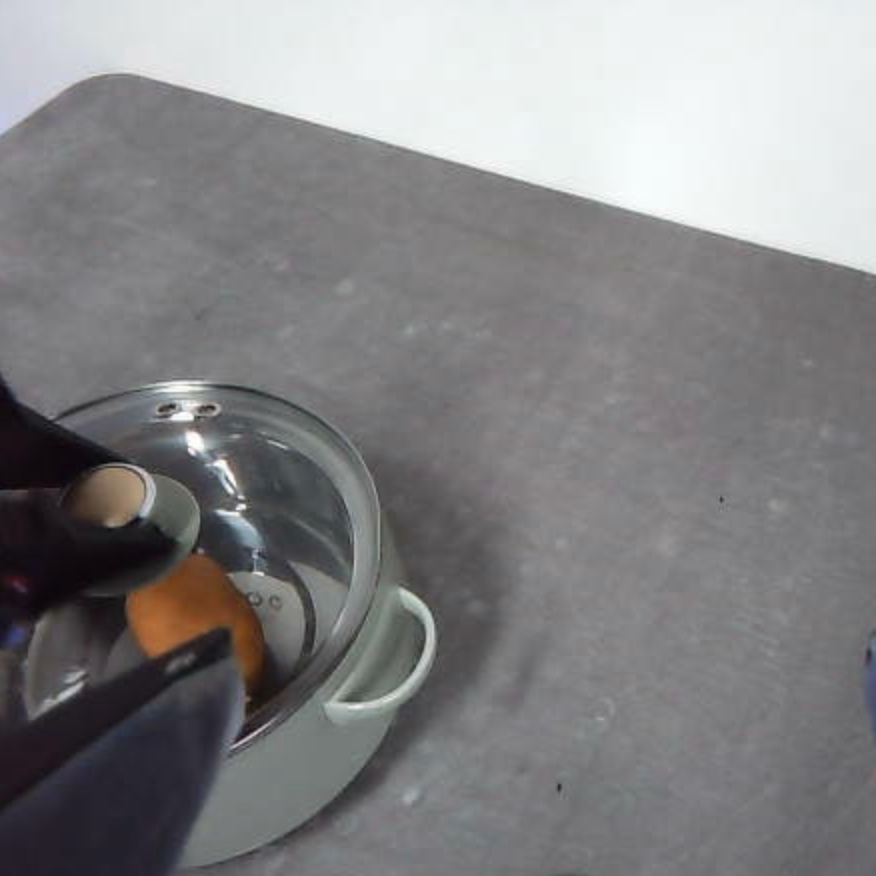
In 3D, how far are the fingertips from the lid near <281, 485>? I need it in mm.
approx 436 mm
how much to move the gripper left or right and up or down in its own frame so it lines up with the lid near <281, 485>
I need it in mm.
163 mm left, then 127 mm down
